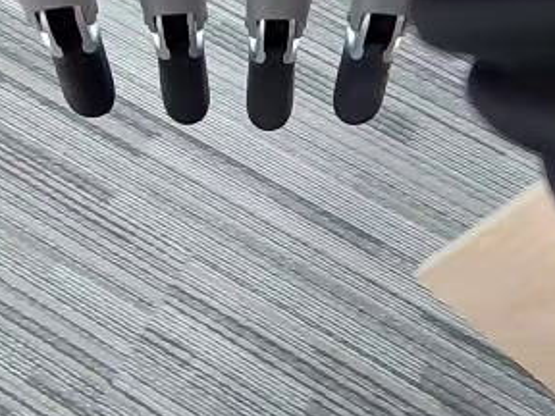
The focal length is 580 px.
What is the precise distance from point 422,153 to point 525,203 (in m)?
0.287

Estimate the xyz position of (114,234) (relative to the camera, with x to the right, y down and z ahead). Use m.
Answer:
(-0.151, 0.024, 0.534)

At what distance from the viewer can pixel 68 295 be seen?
0.510 metres

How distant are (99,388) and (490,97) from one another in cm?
49.0

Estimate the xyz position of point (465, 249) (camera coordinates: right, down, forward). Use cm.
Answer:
(12.4, 2.8, 39.2)

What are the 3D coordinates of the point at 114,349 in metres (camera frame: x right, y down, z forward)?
(-0.141, 0.123, 0.498)

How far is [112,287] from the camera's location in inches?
20.32

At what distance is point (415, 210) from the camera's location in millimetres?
571

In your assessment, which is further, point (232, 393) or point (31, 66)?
point (31, 66)

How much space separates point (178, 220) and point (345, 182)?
167mm

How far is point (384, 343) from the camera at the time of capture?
0.523 meters

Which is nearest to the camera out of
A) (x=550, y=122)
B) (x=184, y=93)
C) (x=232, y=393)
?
(x=550, y=122)

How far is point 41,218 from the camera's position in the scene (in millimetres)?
530

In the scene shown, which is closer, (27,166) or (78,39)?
(78,39)

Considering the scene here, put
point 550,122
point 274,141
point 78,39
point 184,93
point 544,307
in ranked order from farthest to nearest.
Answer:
point 274,141 → point 544,307 → point 184,93 → point 78,39 → point 550,122

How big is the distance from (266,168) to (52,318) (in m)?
0.241

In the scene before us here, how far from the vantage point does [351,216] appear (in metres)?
0.562

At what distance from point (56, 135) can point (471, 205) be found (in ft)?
1.340

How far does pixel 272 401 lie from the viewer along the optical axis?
495mm

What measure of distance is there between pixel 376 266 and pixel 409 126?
0.155 m

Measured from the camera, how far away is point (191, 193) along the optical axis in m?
0.554

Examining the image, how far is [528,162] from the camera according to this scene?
599mm

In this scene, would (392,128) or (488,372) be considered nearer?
(488,372)
